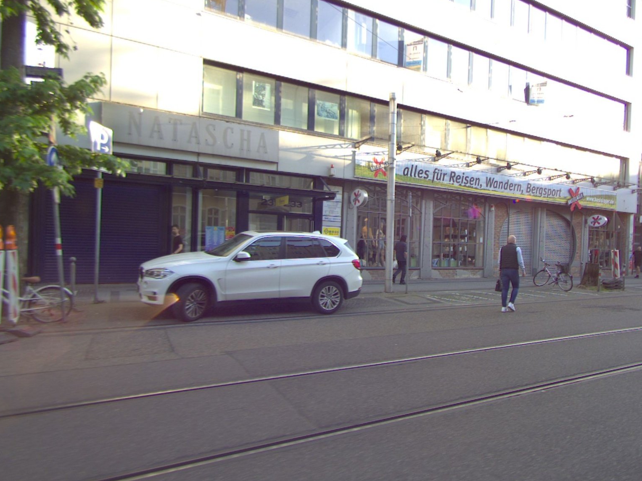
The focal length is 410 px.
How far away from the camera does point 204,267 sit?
8.09m

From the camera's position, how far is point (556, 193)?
20.2m

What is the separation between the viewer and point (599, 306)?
1002 centimetres

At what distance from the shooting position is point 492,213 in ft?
62.6

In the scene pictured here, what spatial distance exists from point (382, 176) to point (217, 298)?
30.1 feet

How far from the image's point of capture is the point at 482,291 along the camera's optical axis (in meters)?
12.8

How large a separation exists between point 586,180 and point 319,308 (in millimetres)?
19233

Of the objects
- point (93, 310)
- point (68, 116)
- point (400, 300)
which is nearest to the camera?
point (68, 116)

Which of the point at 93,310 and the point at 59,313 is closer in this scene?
the point at 59,313

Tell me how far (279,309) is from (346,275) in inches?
65.4

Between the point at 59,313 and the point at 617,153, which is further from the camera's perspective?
the point at 617,153

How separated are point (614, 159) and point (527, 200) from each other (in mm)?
8218

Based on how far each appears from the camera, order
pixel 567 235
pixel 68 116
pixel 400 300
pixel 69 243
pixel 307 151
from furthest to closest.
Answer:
1. pixel 567 235
2. pixel 307 151
3. pixel 69 243
4. pixel 400 300
5. pixel 68 116

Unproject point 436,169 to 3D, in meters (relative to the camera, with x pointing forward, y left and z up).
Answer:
(16.74, -4.74, 2.79)

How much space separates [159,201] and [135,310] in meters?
5.21

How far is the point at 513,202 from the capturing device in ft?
64.5

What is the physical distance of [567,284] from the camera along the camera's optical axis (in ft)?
48.1

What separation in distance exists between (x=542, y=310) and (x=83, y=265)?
1216 cm

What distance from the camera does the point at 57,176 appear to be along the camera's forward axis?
6.59m

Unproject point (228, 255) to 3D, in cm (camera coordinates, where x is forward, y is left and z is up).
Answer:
(829, 182, -29)

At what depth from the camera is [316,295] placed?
9162 millimetres

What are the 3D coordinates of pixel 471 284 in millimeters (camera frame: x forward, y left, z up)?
(14486, -5392, -1518)

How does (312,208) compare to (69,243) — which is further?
(312,208)
